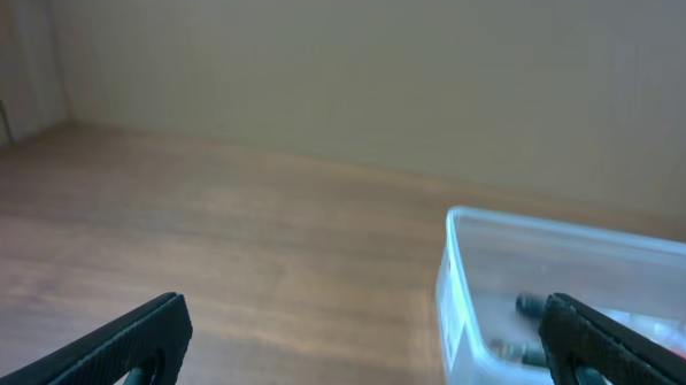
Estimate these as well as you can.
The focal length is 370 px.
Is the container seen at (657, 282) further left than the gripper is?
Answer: No.
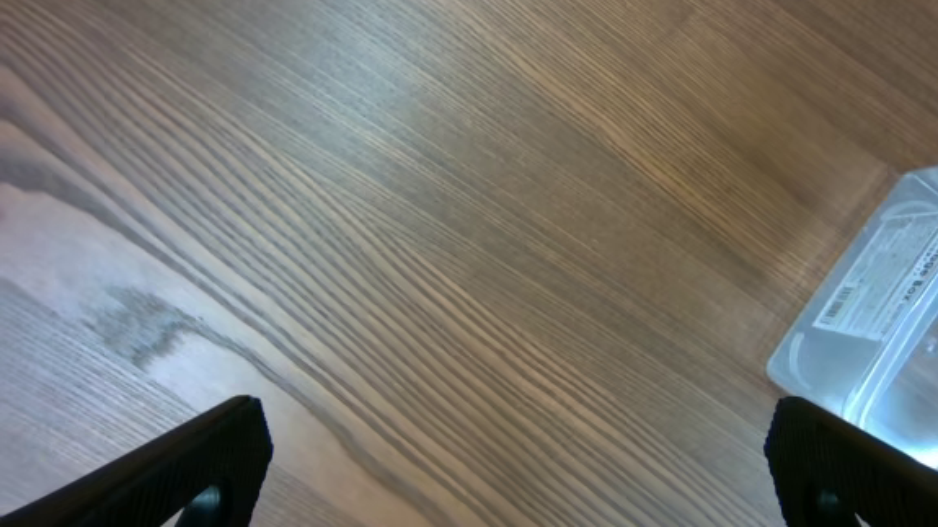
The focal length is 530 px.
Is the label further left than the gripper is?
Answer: No.
